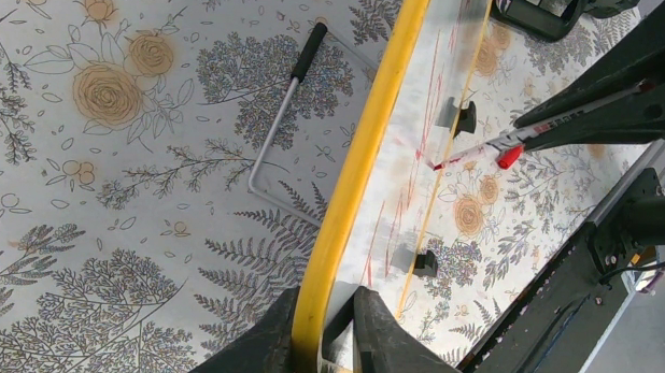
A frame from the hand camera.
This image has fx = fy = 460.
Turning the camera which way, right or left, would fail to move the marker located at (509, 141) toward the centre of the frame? left
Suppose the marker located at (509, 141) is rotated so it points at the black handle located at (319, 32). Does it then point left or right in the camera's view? left
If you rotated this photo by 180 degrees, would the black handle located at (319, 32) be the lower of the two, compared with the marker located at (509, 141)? yes
